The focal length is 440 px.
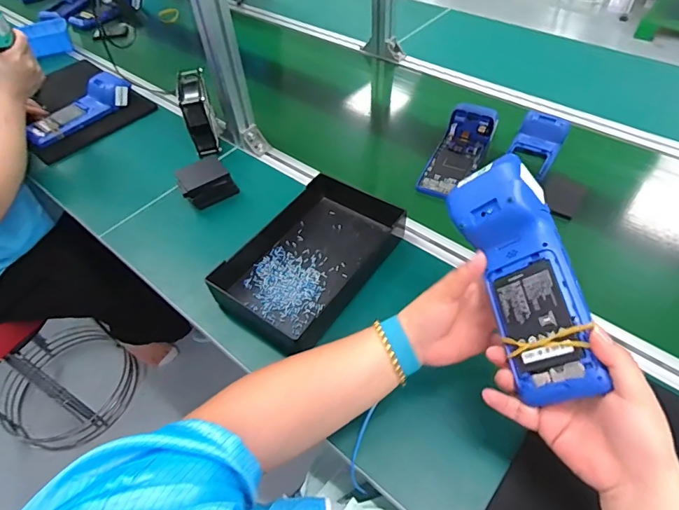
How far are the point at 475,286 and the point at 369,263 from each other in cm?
17.5

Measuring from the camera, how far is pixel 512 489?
435mm

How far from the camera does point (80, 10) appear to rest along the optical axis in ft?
4.126

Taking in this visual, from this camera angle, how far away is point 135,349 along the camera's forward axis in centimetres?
128.4

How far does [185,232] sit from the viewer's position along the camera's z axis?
70.6 cm

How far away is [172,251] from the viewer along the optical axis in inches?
26.61

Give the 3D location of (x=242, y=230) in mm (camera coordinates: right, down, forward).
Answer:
(-159, -40, 716)

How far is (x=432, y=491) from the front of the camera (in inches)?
18.57

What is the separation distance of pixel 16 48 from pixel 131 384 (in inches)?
35.79

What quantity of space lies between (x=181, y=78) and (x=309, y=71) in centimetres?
81.6

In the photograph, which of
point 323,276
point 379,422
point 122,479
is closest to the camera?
point 122,479

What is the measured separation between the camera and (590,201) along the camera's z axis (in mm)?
851

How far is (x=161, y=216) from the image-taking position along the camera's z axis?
0.727 meters

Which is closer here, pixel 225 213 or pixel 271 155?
pixel 225 213

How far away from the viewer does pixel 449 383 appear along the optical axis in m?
0.520

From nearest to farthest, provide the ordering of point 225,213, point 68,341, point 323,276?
1. point 323,276
2. point 225,213
3. point 68,341

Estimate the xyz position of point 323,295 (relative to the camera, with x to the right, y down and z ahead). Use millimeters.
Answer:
(-23, 55, 598)

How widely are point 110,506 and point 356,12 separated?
167.4cm

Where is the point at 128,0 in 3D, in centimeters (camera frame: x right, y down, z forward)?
(-61.1, -73.7, 126.4)

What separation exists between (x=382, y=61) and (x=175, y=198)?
2.013 ft

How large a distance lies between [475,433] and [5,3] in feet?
6.562

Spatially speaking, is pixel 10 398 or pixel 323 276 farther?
pixel 10 398
